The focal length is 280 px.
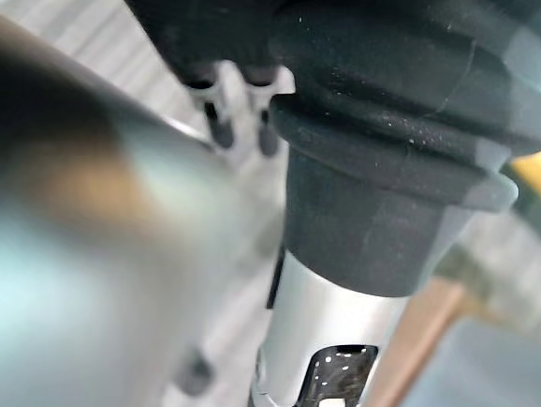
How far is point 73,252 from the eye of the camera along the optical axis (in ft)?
0.306

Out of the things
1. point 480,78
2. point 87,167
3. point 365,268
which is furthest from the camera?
point 87,167

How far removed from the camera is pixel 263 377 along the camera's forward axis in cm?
10.6

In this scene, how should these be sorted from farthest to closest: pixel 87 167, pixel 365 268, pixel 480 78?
pixel 87 167 > pixel 365 268 > pixel 480 78

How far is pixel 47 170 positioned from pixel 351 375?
13.1 cm

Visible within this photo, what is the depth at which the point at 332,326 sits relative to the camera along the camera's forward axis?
8.5 centimetres

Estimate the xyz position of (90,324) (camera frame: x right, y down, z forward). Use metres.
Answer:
(-0.061, 0.041, 0.097)

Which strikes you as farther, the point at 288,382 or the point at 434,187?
the point at 288,382

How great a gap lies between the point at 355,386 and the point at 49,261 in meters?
0.109

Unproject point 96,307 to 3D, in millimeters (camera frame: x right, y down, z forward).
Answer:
(-59, 35, 98)

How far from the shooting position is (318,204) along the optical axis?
84mm

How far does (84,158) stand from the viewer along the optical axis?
0.126 m

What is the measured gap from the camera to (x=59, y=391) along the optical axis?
0.312 ft

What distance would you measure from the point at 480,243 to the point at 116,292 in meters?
0.757

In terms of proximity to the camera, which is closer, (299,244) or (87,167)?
(299,244)

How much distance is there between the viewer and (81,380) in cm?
10.0

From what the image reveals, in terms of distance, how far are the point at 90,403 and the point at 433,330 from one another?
0.487 m

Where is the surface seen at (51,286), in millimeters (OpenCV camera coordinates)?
(-68, 26, 89)

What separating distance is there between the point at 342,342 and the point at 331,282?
0.017m

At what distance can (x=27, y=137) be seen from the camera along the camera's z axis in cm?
9.0

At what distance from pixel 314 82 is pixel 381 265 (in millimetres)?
51

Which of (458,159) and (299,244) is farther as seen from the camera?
(299,244)

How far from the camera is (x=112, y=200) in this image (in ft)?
0.415
